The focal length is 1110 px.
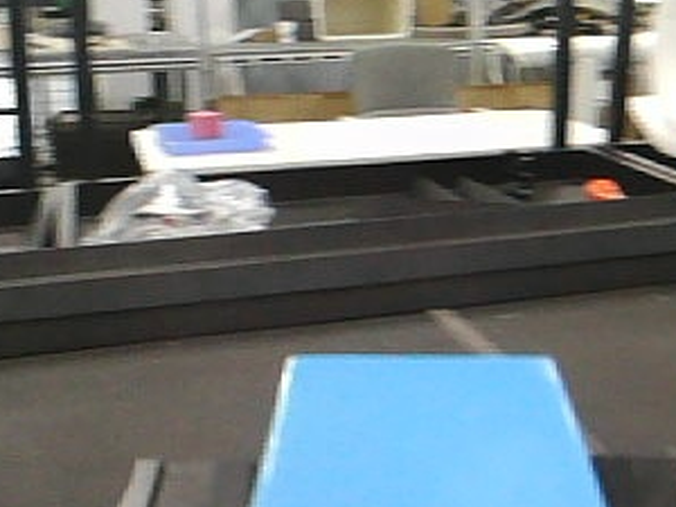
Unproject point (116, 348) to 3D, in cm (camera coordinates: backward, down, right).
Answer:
(-115.2, 9.6, -22.4)

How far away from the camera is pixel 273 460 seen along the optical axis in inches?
3.93

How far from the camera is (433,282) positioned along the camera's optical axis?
121.8 centimetres

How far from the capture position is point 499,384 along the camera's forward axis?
0.365ft

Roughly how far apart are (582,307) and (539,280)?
5.8 centimetres

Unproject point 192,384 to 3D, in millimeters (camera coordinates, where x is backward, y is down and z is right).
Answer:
(-1038, 120, -133)

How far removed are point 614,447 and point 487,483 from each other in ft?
2.75

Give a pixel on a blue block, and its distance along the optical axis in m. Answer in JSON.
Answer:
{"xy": [431, 429], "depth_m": 0.103}

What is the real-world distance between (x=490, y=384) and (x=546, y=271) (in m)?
1.17

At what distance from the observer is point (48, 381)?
1068 mm

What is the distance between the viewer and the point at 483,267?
1235 mm

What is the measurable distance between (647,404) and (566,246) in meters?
0.33

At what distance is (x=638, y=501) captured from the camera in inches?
4.15

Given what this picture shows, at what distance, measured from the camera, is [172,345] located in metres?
1.15

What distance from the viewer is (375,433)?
103 mm
